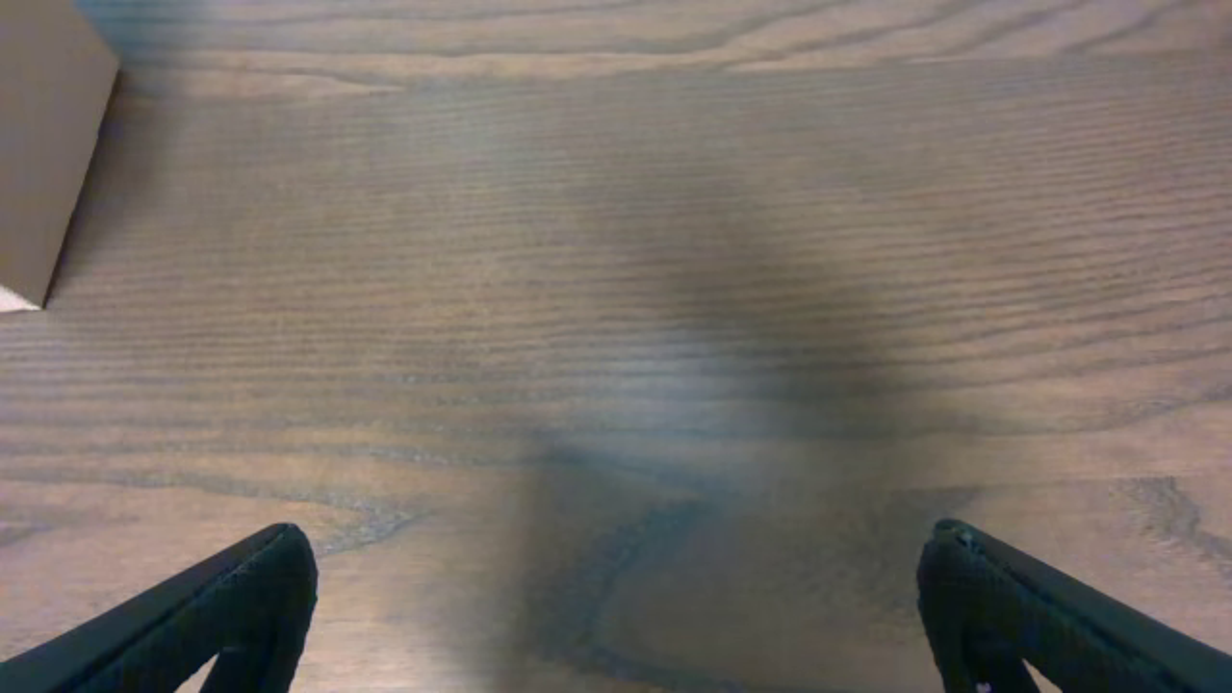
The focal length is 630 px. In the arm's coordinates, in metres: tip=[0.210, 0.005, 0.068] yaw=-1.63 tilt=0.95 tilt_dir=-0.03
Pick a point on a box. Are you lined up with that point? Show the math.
Box: at (58, 60)
Spot straight below the gripper: (623, 626)
Error right in the picture ≈ -0.222 m
Error up in the picture ≈ 0.199 m
Picture right, in the arm's axes = (cos(yaw), sin(yaw)) = (cos(-1.63), sin(-1.63)) = (-0.059, -0.998)
Picture up, in the arm's axes = (-sin(yaw), cos(yaw)) = (0.998, -0.059)
Move = error right × picture right + error up × picture up = -0.222 × (-0.059, -0.998) + 0.199 × (0.998, -0.059) = (0.212, 0.210) m
New position = tip + move = (0.210, 0.005) + (0.212, 0.210) = (0.422, 0.215) m
Distance to move = √(0.212² + 0.210²) = 0.298 m
Lined up (within 0.02 m)? 0.298 ≥ 0.02, so no
